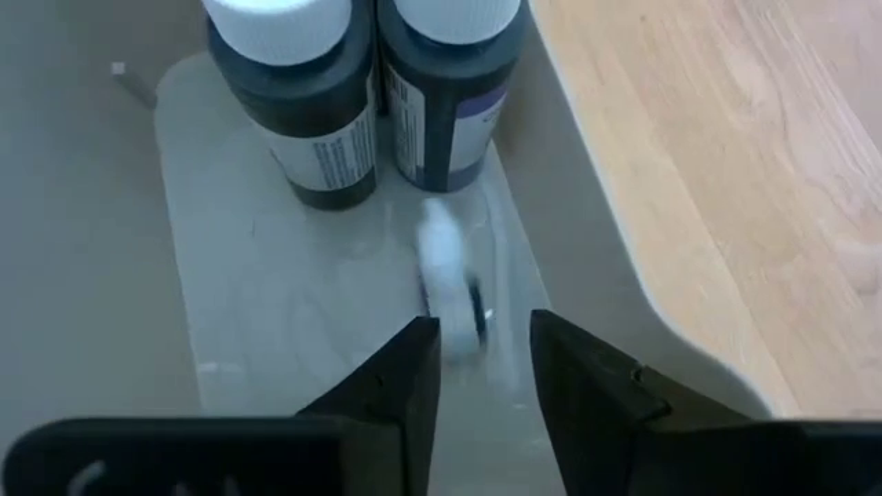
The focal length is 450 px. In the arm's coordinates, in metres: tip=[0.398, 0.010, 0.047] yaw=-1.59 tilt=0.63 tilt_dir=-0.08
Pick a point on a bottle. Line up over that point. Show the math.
Bottle: at (290, 46)
Where the gripper would land: (467, 341)
Error right in the image: about -0.041 m
Error up in the image: about 0.046 m
Image right, in the arm's axes = (cos(yaw), sin(yaw)) = (cos(-1.59), sin(-1.59)) = (-0.019, -1.000)
Image up, in the arm's axes = (-sin(yaw), cos(yaw)) = (1.000, -0.019)
Move = error right * image right + error up * image up = -0.041 * (-0.019, -1.000) + 0.046 * (1.000, -0.019) = (0.047, 0.040) m
Goal = tip + move = (0.398, 0.010) + (0.047, 0.040) = (0.445, 0.050) m
Distance to move = sqrt(0.047^2 + 0.040^2) = 0.062 m
Lined up to begin with (within 0.02 m)? 0.062 >= 0.02, so no
